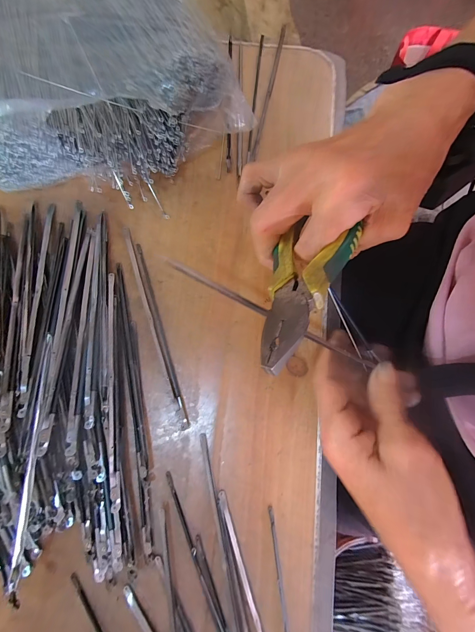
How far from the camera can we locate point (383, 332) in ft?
1.356

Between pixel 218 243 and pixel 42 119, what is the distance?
166mm

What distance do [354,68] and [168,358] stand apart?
131.3 cm

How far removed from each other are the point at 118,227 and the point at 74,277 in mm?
61

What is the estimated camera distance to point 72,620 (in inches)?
8.86

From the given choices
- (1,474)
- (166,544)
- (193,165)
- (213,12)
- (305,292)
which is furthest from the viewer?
(213,12)

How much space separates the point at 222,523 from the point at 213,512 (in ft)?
0.037

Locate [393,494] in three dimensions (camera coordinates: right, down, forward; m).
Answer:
(0.085, 0.097, 0.159)

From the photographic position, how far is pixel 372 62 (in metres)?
0.993

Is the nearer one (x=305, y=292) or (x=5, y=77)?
(x=305, y=292)

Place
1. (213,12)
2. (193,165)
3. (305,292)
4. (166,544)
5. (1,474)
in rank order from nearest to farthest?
(305,292) < (1,474) < (166,544) < (193,165) < (213,12)

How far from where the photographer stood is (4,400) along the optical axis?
0.211 meters

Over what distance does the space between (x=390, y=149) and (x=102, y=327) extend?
0.800ft

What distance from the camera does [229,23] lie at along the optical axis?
31.5 cm

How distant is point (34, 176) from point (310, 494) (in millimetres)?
362

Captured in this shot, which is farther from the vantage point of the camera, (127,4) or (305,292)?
(127,4)

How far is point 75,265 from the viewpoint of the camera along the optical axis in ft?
0.820

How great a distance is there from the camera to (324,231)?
0.159 m

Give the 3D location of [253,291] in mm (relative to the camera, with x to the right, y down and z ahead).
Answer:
(14, -24, 256)

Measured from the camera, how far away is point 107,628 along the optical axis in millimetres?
226

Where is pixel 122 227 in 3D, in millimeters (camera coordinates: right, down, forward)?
(-111, -87, 264)

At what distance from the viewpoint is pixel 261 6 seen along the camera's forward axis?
29.1cm

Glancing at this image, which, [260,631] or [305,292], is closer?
[305,292]
